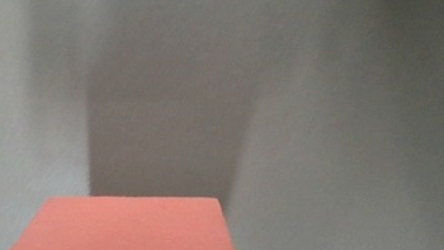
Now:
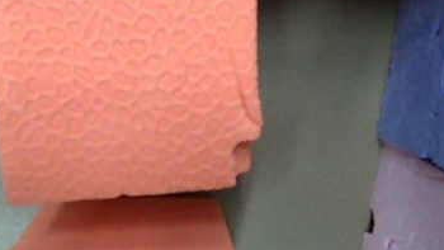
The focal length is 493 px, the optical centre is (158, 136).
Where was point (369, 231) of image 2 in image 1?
out of view
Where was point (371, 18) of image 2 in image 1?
out of view
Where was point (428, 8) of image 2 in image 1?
out of view
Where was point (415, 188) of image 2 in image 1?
out of view
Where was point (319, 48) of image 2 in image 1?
out of view
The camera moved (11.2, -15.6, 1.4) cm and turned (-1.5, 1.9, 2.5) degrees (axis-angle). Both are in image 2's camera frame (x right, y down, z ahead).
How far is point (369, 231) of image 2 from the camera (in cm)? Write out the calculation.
Same point in image 1: out of view, so can't triangulate
Depth ~ 18.4 cm
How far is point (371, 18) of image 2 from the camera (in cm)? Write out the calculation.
Same point in image 1: out of view, so can't triangulate
Depth ~ 16.3 cm
